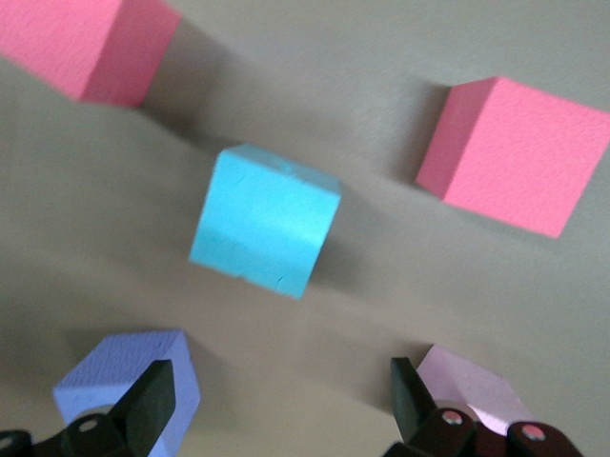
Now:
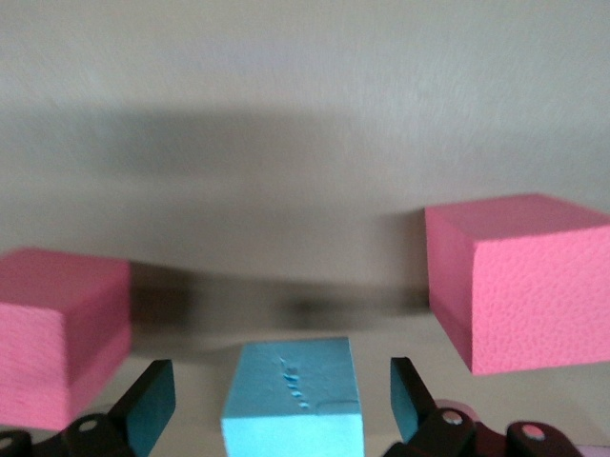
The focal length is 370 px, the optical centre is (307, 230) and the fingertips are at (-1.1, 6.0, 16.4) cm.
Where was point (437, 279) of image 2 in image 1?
[438, 145]
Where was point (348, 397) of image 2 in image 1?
[331, 188]
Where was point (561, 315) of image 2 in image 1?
[534, 176]
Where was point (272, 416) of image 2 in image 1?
[264, 166]
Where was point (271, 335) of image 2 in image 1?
[274, 144]
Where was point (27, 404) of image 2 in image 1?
[58, 60]
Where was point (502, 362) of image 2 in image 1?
[472, 198]
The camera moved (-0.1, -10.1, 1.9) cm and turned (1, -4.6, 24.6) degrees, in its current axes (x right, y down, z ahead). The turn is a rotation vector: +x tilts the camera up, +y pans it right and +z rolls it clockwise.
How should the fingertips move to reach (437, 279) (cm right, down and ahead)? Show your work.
Same point in image 1: (438, 145)
Lens distortion: small
Corrected for the turn = (438, 145) rotated by (-1, 4.6, -24.6) degrees = (423, 95)
Disparity in y = 95 - 279 = -184 px
Pixels from centre = 95 - 230 = -135 px
Depth = (focal length * move down - pixels from centre * move ahead) / disparity = (370 * (-10.1) - (-135) * 1.9) / (-184) = (-3737 - (-256.5)) / (-184) = -3480.5 / (-184) = 18.9 cm
Right of the camera = (x - centre x) * depth / focal length = (437 - 307) * 18.9 / 370 = 6.6 cm
Down from the camera = (y - centre y) * depth / focal length = (279 - 230) * 18.9 / 370 = 2.5 cm
From the fingertips = (right, down, depth) - fingertips = (6.6, 2.5, 18.9) - (-1.1, 6.0, 16.4) = (7.7, -3.5, 2.5) cm
Between the fingers? no
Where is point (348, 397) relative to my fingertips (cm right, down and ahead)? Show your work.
Same point in image 1: (331, 188)
Lens distortion: small
Corrected for the turn = (331, 188) rotated by (-1, 4.6, -24.6) degrees = (342, 182)
Disparity in y = 182 - 397 = -215 px
Pixels from centre = 182 - 230 = -48 px
Depth = (focal length * move down - pixels from centre * move ahead) / disparity = (370 * (-10.1) - (-48) * 1.9) / (-215) = (-3737 - (-91.2)) / (-215) = -3645.8 / (-215) = 17.0 cm
Right of the camera = (x - centre x) * depth / focal length = (348 - 307) * 17.0 / 370 = 1.9 cm
Down from the camera = (y - centre y) * depth / focal length = (397 - 230) * 17.0 / 370 = 7.7 cm
From the fingertips = (right, down, depth) - fingertips = (1.9, 7.7, 17.0) - (-1.1, 6.0, 16.4) = (3.0, 1.7, 0.6) cm
Between the fingers? no
